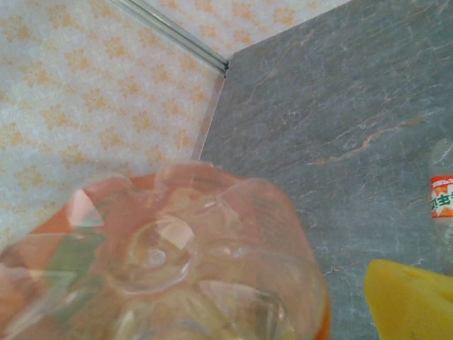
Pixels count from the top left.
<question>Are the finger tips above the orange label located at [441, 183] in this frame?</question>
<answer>no</answer>
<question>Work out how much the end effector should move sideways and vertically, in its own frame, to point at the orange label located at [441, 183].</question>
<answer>right 201 millimeters, down 55 millimeters</answer>
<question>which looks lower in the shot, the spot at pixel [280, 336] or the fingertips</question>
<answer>the spot at pixel [280, 336]</answer>
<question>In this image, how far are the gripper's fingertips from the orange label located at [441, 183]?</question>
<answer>approx. 262 millimeters</answer>
